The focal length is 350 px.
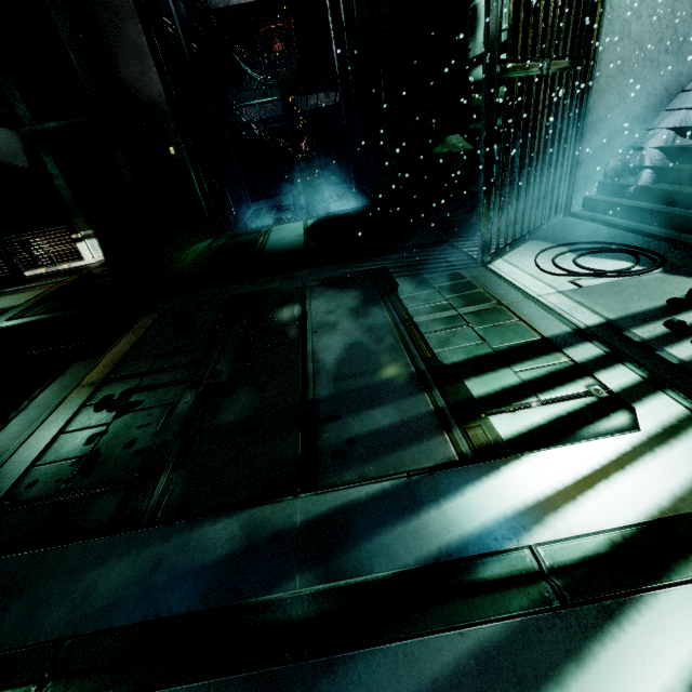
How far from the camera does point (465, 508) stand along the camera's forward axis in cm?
131

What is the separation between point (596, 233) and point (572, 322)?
2.00 metres

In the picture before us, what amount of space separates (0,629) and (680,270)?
14.0 feet

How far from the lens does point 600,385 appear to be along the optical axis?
1.74m

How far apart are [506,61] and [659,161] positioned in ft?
7.34

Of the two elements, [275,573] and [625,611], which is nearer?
[625,611]

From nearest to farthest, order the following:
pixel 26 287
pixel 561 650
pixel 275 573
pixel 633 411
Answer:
1. pixel 561 650
2. pixel 275 573
3. pixel 633 411
4. pixel 26 287

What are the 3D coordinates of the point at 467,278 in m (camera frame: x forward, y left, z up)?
(3.14, -1.10, 0.61)

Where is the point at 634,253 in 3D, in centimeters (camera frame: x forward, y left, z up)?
(291, -242, 78)

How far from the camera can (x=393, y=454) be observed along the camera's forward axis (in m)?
1.57

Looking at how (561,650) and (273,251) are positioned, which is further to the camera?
(273,251)

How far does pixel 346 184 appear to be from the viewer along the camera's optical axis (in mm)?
10203

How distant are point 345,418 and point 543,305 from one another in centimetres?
172

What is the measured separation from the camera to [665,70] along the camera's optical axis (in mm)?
3586

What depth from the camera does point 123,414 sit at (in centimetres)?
221

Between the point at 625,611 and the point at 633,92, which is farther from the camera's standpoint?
the point at 633,92

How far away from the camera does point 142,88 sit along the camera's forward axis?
232 inches

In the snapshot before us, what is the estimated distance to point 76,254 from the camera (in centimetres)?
720

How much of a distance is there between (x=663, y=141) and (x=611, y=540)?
4.43m

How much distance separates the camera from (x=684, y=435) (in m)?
1.42

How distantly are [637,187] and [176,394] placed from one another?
188 inches

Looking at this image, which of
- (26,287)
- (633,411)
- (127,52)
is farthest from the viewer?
(26,287)

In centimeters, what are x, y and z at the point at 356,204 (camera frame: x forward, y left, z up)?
(804, -24, 328)
